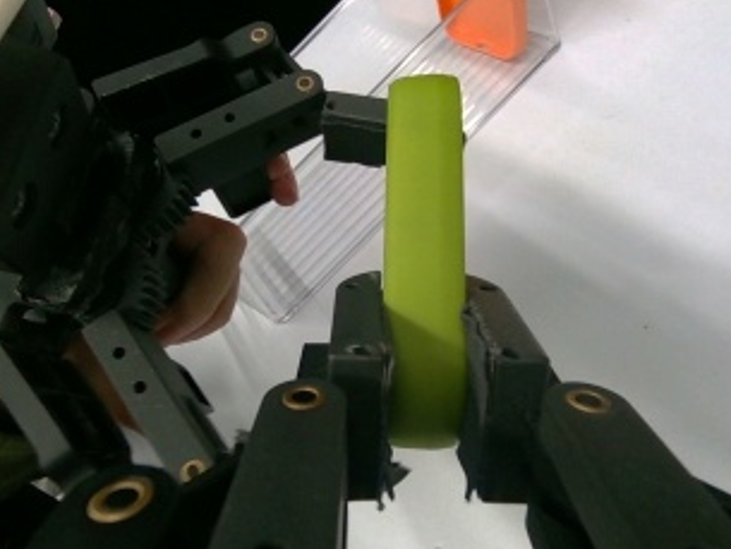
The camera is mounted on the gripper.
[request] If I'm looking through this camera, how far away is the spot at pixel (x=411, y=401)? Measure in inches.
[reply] Approx. 3.5 inches
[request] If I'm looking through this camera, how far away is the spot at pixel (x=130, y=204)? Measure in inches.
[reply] Approx. 5.6 inches
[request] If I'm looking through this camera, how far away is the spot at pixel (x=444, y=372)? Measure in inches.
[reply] Approx. 3.5 inches
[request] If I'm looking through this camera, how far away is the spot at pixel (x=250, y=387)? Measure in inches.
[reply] Approx. 12.3 inches
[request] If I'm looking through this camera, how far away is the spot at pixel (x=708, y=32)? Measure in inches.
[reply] Approx. 10.8 inches
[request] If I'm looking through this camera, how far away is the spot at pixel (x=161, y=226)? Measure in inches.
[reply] Approx. 5.8 inches
